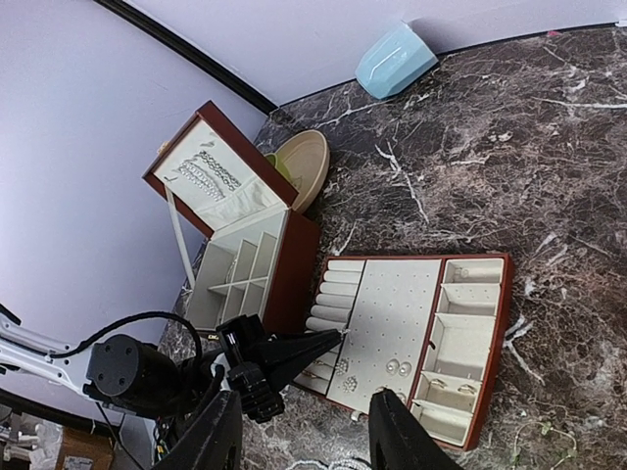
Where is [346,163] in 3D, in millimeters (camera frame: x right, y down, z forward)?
(62, -109, 494)

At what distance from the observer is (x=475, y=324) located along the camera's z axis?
9.41 inches

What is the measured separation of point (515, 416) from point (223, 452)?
0.224 m

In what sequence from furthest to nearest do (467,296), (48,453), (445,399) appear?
(48,453)
(467,296)
(445,399)

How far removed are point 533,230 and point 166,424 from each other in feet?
2.148

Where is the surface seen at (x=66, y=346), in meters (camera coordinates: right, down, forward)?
(-0.275, 0.127, 0.306)

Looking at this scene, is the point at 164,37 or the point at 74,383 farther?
the point at 164,37

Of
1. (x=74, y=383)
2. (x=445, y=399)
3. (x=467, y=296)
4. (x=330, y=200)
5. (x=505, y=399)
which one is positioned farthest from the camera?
(x=330, y=200)

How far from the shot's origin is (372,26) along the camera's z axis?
1.545ft

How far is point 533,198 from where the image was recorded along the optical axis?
0.833 feet

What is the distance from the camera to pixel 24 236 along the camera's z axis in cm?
58.4

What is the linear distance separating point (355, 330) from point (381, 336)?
0.108ft

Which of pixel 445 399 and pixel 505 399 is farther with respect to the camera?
pixel 445 399

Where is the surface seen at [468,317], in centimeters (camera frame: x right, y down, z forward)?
(13.0, 6.5, 23.9)

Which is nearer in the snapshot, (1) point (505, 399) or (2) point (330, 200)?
(1) point (505, 399)

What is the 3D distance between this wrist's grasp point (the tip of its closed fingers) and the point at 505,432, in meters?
0.200

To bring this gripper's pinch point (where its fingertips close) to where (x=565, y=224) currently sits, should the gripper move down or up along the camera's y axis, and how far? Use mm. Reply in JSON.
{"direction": "up", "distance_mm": 61}

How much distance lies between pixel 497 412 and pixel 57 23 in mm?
1057

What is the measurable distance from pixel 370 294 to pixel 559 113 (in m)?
0.273

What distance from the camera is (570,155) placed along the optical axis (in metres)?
0.235

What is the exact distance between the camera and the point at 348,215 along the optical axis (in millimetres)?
437

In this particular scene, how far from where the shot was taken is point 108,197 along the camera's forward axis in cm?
70.0

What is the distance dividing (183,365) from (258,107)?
75.5cm

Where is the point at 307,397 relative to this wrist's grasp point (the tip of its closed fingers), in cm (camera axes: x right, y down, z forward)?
(0.2, 13.0, 25.6)

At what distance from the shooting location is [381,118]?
474 mm

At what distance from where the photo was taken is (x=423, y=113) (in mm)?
410

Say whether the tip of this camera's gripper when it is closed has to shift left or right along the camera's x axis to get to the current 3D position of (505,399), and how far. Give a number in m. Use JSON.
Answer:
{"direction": "right", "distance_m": 0.152}
